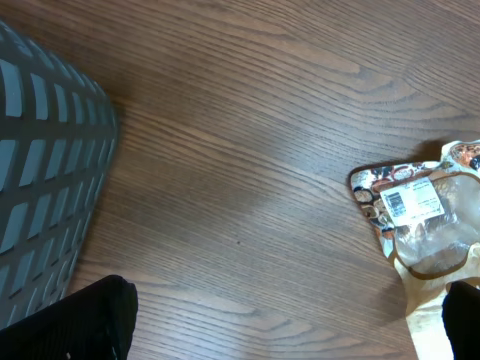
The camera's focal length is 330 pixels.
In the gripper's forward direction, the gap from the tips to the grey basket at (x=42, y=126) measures 87 mm.
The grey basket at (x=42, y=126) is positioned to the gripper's left.
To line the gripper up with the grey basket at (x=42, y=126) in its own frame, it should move 124 mm to the left and 26 mm up.
